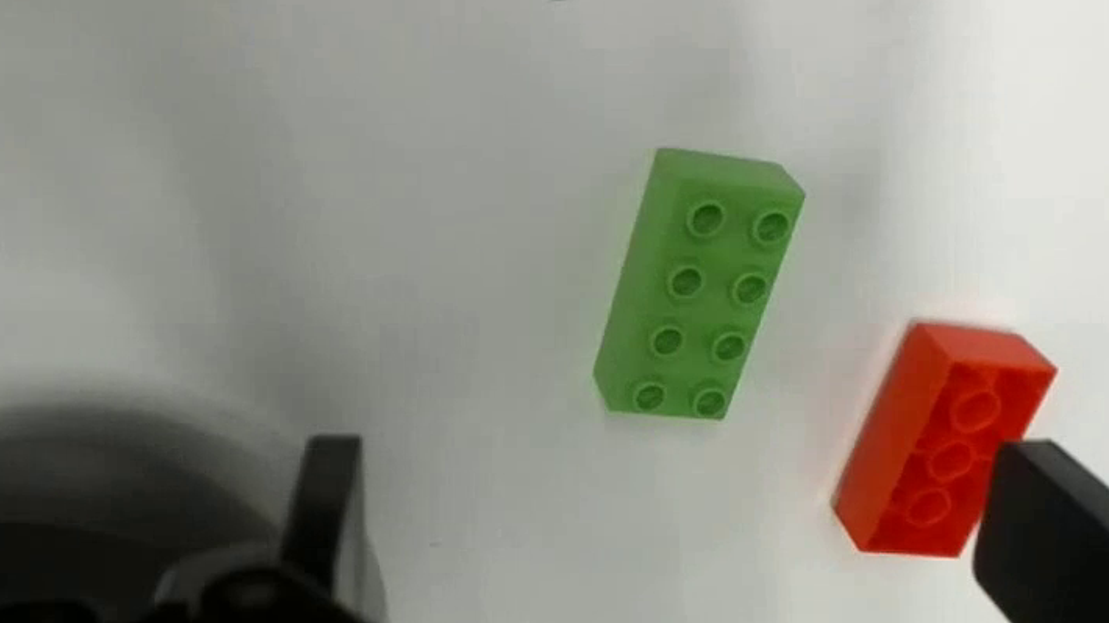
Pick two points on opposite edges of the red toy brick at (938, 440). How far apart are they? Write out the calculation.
Real size ≈ 6.9 cm
Endpoints: (884, 553), (992, 329)
Apparent size = √((992 - 884)² + (553 - 329)²) = 249 px
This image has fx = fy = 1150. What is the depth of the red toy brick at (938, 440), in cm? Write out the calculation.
Depth = focal length × real size / apparent size = 1150 × 6.9 / 249 = 31.9 cm
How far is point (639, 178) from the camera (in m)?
0.281
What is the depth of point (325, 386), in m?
0.301
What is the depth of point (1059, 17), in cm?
27.2
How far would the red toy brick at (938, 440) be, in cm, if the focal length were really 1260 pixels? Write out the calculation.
Depth = focal length × real size / apparent size = 1260 × 6.9 / 249 = 34.9 cm
